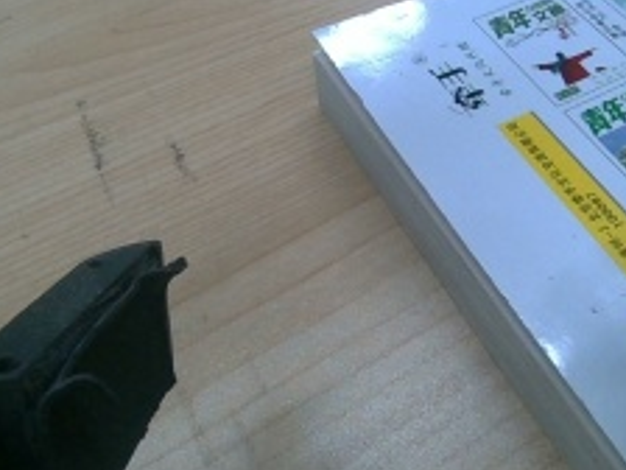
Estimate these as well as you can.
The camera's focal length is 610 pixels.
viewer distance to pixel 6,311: 155 millimetres
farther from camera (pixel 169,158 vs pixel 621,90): pixel 169,158
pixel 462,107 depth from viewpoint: 136 millimetres
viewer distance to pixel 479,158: 128 millimetres
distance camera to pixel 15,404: 63 millimetres
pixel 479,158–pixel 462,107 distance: 15 millimetres
